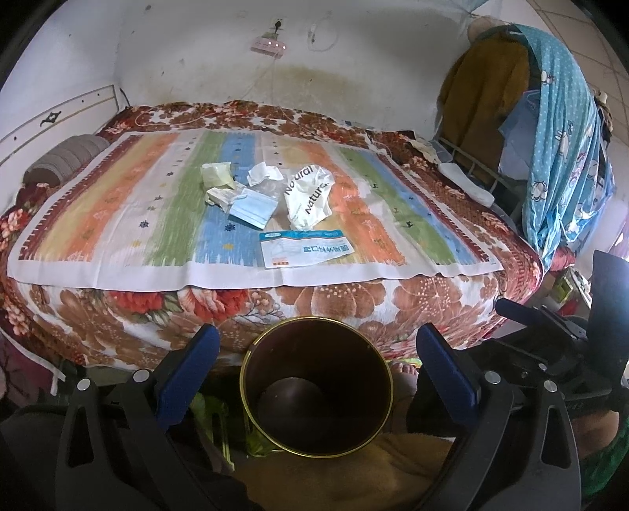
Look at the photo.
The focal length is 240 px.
Prompt: Pixel x=118, y=326 from pixel x=339, y=386, distance?
A) 47.8cm
B) 83.6cm
C) 146.4cm
D) 27.3cm
Response: A

Prompt: Would pixel x=225, y=278 be more than 70cm from the camera in this shot?
A) No
B) Yes
Response: A

Prompt: Is pixel x=232, y=346 or is pixel x=339, y=386 the farther one from the camera?
A) pixel x=232, y=346
B) pixel x=339, y=386
Response: B

Prompt: How far back from the lens is pixel x=148, y=363?
A) 45.8cm
B) 21.9cm
C) 5.0cm
D) 10.4cm
Response: A

Prompt: What distance separates pixel x=118, y=326 from the camera?
A) 31.9cm
B) 48.3cm
Response: A

